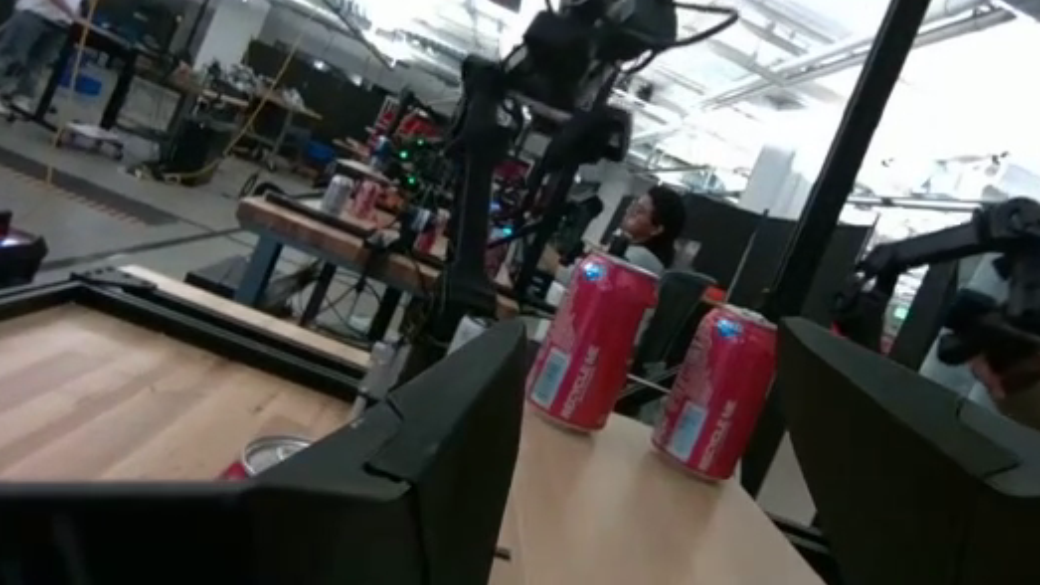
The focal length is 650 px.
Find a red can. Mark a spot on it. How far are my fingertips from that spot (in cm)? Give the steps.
Where the fingertips would meet: at (658, 351), depth ≈ 11.0 cm
Red can: at (583, 361), depth ≈ 44.7 cm
Forward = object depth − fingertip depth = 44.7 − 11.0 = 33.7 cm
Right of the fingertips ≈ -2.1 cm
Down from the fingertips ≈ 6.6 cm
Total distance = √(forward² + right² + down²) = √(33.7² + (-2.1)² + 6.6²) = 34.4 cm
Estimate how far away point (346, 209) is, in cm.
205.3
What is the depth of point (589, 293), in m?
0.450
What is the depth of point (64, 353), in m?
0.562
